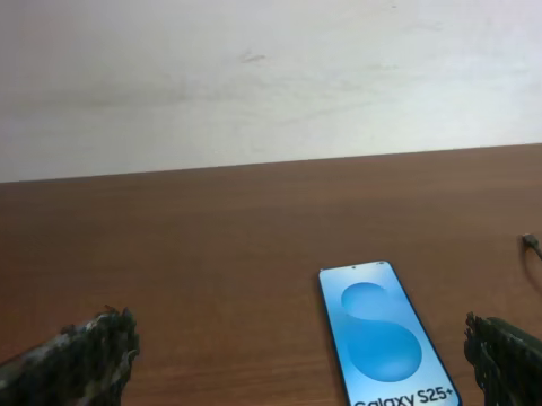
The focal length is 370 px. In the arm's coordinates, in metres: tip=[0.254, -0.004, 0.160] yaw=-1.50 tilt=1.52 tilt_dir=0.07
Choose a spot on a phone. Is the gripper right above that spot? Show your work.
Phone: at (394, 373)
Going straight down, the gripper lands: below the picture
Gap right in the picture ≈ 0.051 m
Gap up in the picture ≈ 0.104 m
Picture right, in the arm's axes = (cos(yaw), sin(yaw)) = (cos(-1.50), sin(-1.50)) = (0.071, -0.997)
Picture up, in the arm's axes = (-sin(yaw), cos(yaw)) = (0.997, 0.071)
Move = gap right * picture right + gap up * picture up = 0.051 * (0.071, -0.997) + 0.104 * (0.997, 0.071) = (0.107, -0.043) m
Target = tip + move = (0.254, -0.004) + (0.107, -0.043) = (0.361, -0.047) m
Distance to move = sqrt(0.107^2 + (-0.043)^2) = 0.115 m
Lined up (within 0.02 m)? 0.115 >= 0.02, so no
